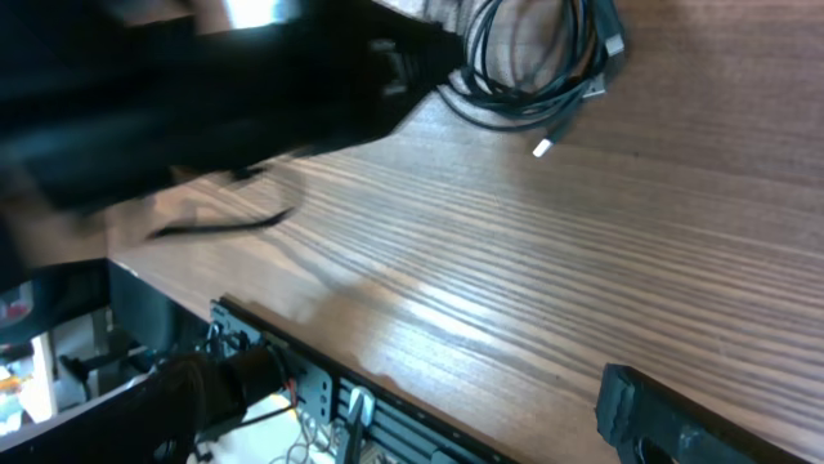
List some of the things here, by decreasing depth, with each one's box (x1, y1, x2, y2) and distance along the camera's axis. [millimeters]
- black office chair: [59, 262, 209, 384]; 1522 mm
- black USB cable: [438, 0, 626, 157]; 273 mm

